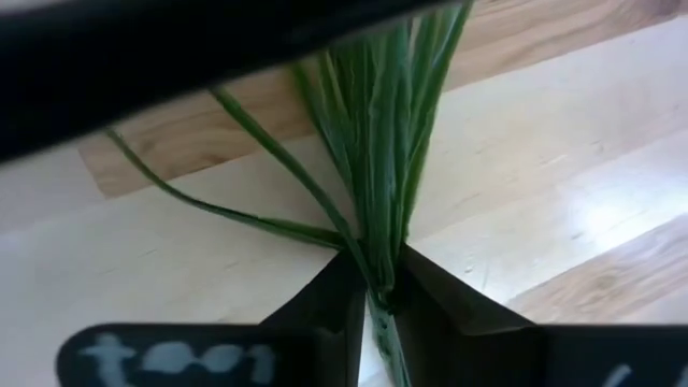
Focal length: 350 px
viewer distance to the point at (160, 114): 0.078 m
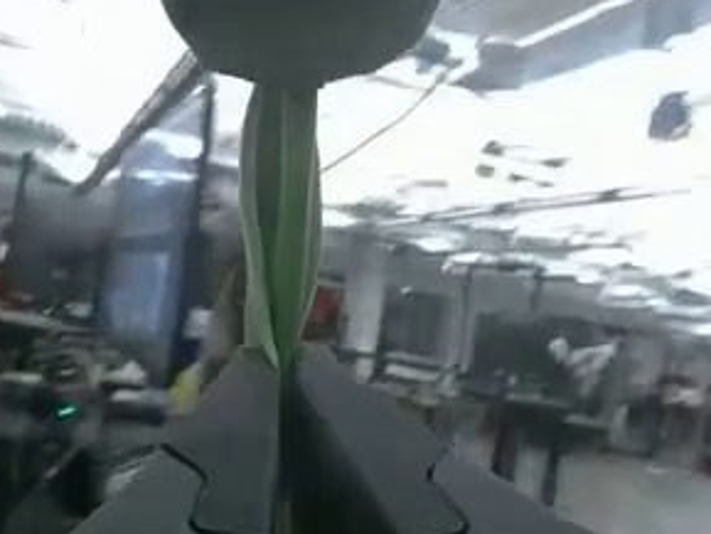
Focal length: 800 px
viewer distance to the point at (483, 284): 5.049 m
